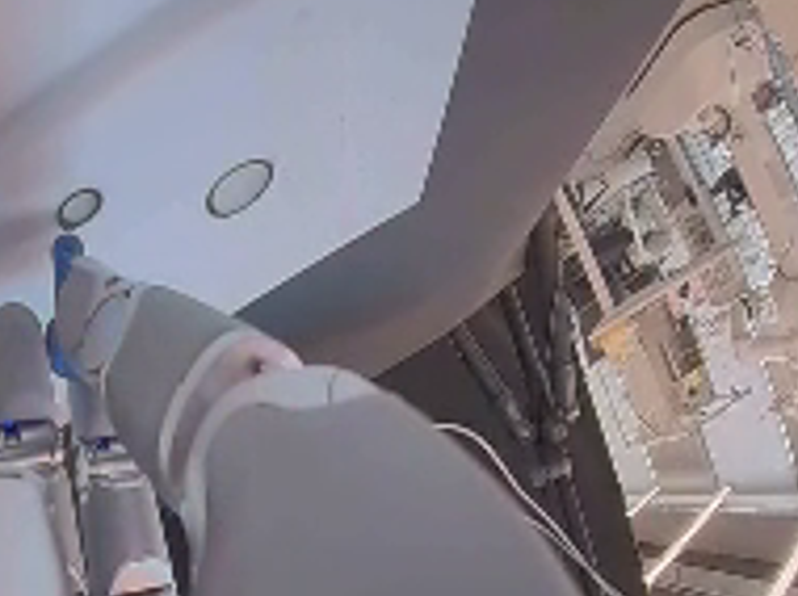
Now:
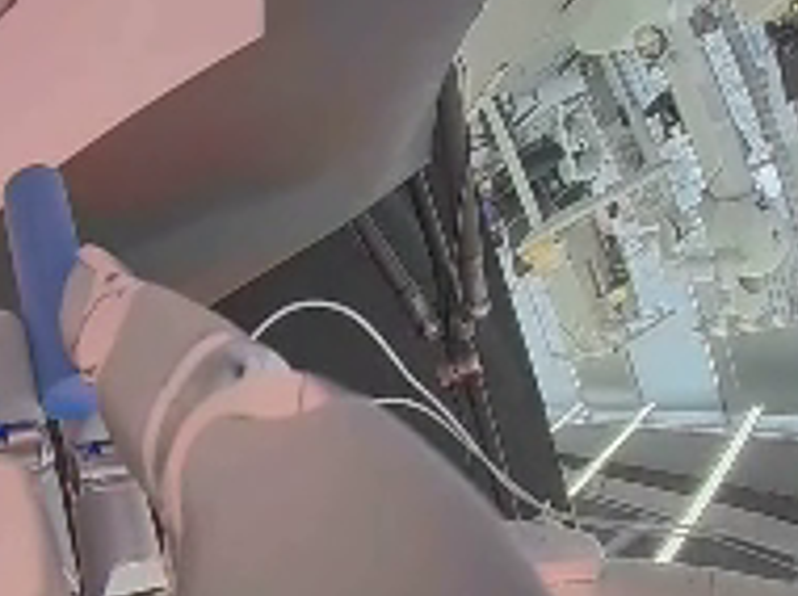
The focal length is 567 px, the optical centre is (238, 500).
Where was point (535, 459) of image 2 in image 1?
[618, 551]
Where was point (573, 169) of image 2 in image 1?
[642, 252]
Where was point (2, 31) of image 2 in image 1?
[244, 217]
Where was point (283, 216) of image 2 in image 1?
[397, 333]
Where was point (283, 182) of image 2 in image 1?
[404, 307]
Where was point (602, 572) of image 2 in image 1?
out of view
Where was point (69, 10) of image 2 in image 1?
[288, 193]
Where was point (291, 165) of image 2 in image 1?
[414, 293]
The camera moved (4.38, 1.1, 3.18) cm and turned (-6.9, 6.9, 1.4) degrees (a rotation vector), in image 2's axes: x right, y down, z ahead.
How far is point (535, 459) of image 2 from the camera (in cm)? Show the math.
In image 1: (618, 551)
Lens distortion: too large to triangulate
Estimated depth ≈ 120.9 cm
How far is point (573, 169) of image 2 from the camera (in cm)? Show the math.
In image 1: (642, 252)
Lens distortion: too large to triangulate
Estimated depth ≈ 271.0 cm
